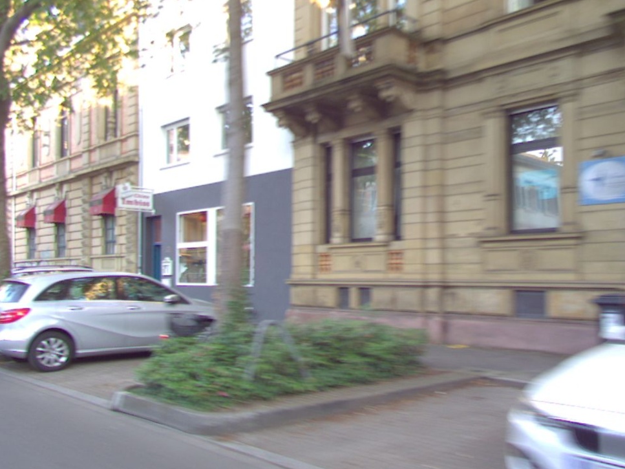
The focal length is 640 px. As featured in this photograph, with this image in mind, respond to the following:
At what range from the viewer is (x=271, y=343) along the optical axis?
27.2ft

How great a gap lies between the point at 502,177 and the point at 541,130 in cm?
115

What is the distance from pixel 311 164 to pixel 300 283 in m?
2.69

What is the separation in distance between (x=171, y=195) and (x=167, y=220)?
0.76 m

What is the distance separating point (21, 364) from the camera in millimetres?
11763

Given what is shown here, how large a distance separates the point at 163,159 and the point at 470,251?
12699 mm

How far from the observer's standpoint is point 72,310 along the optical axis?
10.9 m

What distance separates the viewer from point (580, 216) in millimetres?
10086

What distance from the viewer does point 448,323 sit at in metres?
12.0

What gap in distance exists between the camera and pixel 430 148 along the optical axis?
12462mm

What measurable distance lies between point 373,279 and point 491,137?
12.2 feet

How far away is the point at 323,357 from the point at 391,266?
5446 millimetres

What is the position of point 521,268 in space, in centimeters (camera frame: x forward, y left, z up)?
(1083, -362, -56)

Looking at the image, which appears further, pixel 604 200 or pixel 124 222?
pixel 124 222

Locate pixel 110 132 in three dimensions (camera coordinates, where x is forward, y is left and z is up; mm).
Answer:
(24315, 7148, 3527)

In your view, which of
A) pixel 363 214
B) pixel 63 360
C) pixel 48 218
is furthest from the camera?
pixel 48 218

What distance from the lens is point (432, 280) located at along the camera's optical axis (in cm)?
1211

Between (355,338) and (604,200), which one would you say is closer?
(355,338)

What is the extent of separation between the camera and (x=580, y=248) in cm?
1004

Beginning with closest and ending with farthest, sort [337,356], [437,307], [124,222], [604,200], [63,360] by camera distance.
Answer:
[337,356]
[604,200]
[63,360]
[437,307]
[124,222]

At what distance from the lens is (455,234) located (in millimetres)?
12078

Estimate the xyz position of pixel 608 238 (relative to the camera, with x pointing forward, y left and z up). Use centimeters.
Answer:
(972, -466, -5)
